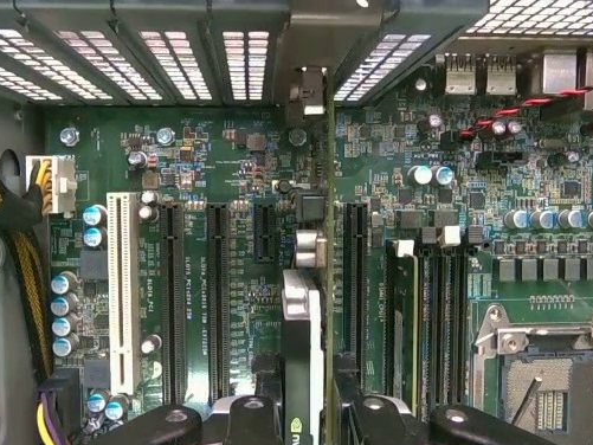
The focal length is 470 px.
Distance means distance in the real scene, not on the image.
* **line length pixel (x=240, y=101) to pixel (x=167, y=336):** 4.3 inches.
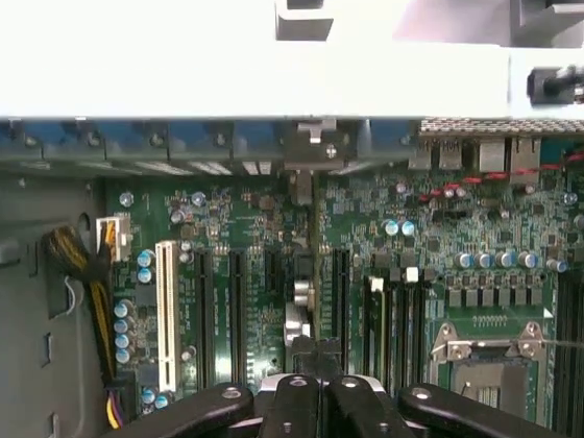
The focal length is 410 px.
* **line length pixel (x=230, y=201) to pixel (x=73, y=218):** 3.3 inches.
